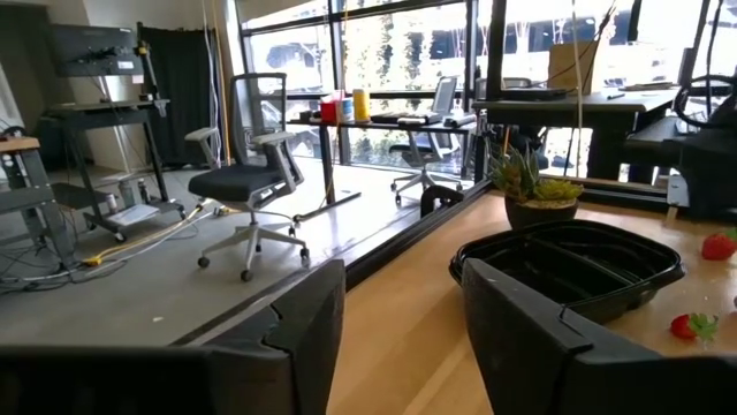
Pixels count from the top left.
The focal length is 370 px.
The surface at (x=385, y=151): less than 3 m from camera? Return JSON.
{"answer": false}
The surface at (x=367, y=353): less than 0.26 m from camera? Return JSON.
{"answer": false}
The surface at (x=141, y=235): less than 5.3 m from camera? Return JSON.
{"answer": true}
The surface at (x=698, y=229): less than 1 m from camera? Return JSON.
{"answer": true}
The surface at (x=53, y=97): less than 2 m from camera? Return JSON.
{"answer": false}
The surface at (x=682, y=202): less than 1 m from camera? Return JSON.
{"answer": true}
